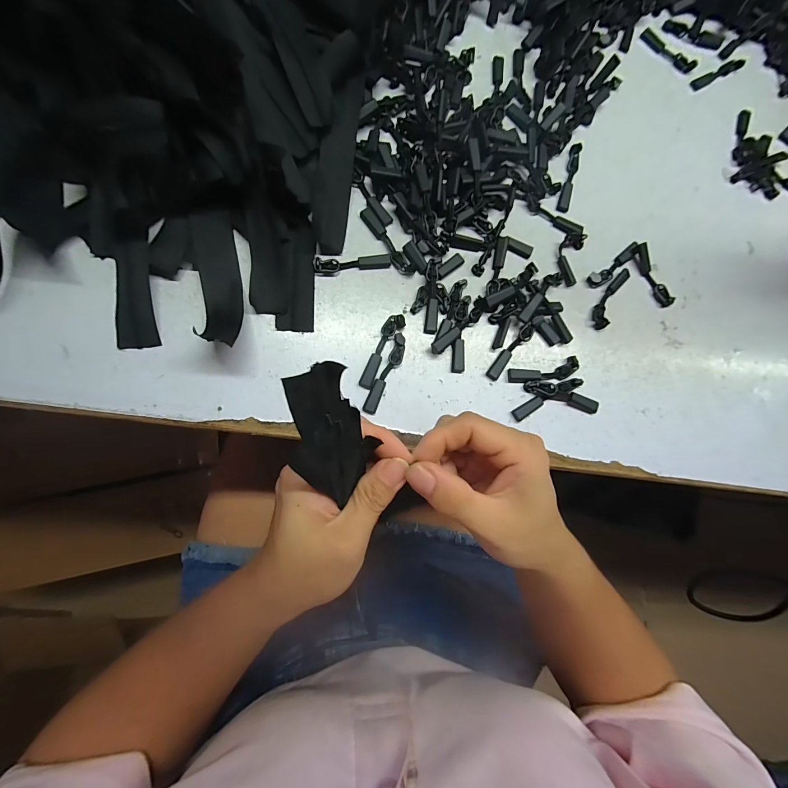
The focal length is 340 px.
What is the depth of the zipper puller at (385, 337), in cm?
24.4
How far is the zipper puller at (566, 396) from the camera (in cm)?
25.3
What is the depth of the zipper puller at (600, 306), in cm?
26.9
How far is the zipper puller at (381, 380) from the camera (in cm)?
24.2
